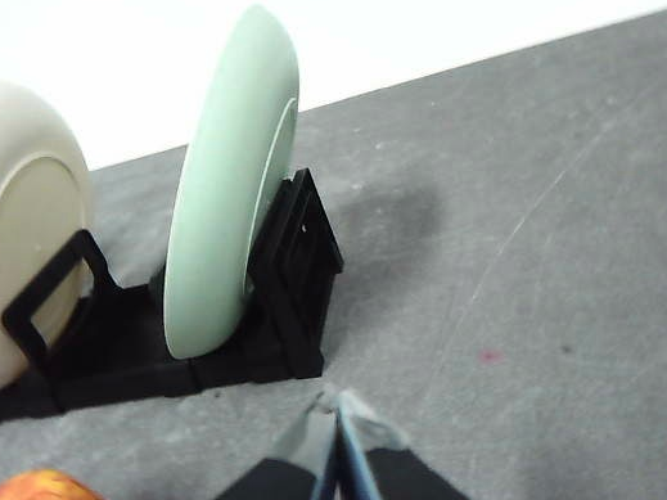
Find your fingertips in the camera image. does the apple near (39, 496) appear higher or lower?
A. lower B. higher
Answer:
A.
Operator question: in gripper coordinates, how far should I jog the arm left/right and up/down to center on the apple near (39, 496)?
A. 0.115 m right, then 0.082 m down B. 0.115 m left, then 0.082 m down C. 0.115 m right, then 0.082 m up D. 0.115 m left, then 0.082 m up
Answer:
B.
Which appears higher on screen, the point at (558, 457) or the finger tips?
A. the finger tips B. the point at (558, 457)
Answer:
A.
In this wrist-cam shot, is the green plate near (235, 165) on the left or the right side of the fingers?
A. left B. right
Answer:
A.
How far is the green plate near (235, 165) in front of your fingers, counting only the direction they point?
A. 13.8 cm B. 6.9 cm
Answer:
A.
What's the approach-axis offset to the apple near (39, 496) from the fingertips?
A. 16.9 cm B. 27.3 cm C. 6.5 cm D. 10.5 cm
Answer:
C.
